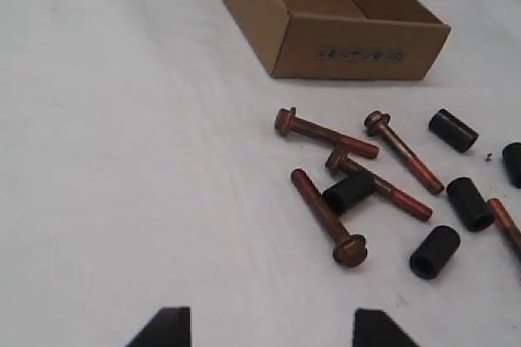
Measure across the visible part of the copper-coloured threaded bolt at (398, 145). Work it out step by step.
True span ≈ 7.6 cm
Opposite edges: (368, 115), (443, 189)
Apparent span = sqrt((443 - 368)^2 + (189 - 115)^2) = 105 px
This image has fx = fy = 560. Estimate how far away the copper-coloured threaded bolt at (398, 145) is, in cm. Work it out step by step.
Distance = focal length * true span / apparent span = 560 * 7.6 / 105 = 40.5 cm
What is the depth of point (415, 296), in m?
0.321
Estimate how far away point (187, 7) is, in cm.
51.8
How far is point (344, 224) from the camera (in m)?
0.350
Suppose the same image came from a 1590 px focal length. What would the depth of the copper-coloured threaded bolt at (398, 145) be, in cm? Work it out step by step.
Distance = focal length * true span / apparent span = 1590 * 7.6 / 105 = 115.1 cm
